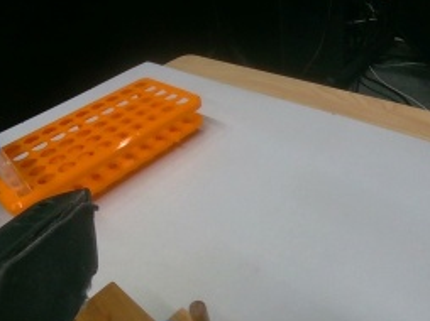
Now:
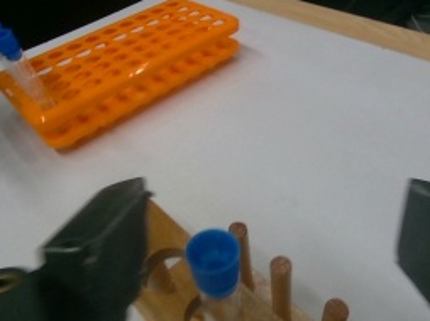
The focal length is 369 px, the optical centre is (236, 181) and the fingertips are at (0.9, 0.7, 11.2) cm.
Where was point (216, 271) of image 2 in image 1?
out of view
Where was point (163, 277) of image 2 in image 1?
out of view
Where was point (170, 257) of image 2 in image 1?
out of view
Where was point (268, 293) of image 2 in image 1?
out of view
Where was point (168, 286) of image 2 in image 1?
out of view
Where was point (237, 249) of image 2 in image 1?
out of view
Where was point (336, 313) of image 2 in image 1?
out of view
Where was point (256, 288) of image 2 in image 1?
out of view
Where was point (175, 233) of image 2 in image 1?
[139, 318]
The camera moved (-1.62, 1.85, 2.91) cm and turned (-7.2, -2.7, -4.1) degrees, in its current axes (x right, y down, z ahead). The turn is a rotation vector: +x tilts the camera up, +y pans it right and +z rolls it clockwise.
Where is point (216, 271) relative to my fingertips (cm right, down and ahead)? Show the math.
Match in image 1: out of view, so can't triangulate
Depth by eye ≈ 10.4 cm
Right of the camera = (x - centre x) × depth / focal length = (216 - 236) × 10.4 / 369 = -0.6 cm
Down from the camera = (y - centre y) × depth / focal length = (271 - 181) × 10.4 / 369 = 2.5 cm
Offset = (right, down, depth) - fingertips = (-0.6, 2.5, 10.4) - (0.9, 0.7, 11.2) = (-1.5, 1.8, -0.8) cm
Between the fingers? maybe
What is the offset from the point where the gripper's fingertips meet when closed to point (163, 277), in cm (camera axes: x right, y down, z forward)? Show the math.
Match in image 1: out of view, so can't triangulate
Depth by eye ≈ 15.5 cm
Right of the camera = (x - centre x) × depth / focal length = (163 - 236) × 15.5 / 369 = -3.1 cm
Down from the camera = (y - centre y) × depth / focal length = (277 - 181) × 15.5 / 369 = 4.0 cm
Offset = (right, down, depth) - fingertips = (-3.1, 4.0, 15.5) - (0.9, 0.7, 11.2) = (-4.0, 3.3, 4.3) cm
Between the fingers? no
